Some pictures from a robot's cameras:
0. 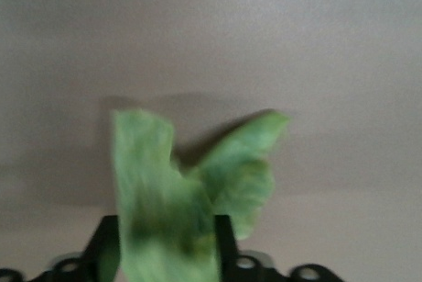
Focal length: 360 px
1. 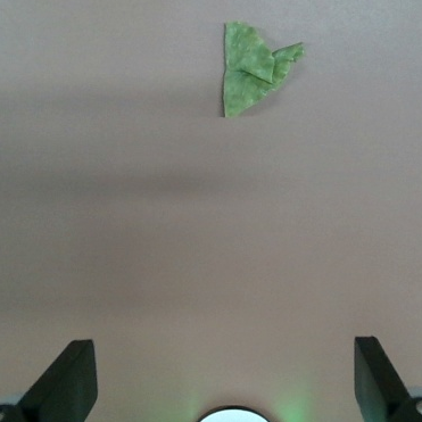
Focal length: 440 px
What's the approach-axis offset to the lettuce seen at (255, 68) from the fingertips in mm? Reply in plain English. 397 mm from the fingertips.
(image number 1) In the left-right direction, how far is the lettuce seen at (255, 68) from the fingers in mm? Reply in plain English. 15 mm right, more or less.
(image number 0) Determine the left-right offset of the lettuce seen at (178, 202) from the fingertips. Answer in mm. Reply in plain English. 6 mm right, approximately.
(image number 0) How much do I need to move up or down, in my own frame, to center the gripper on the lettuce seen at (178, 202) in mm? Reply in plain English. That's 16 mm up, gripper frame.
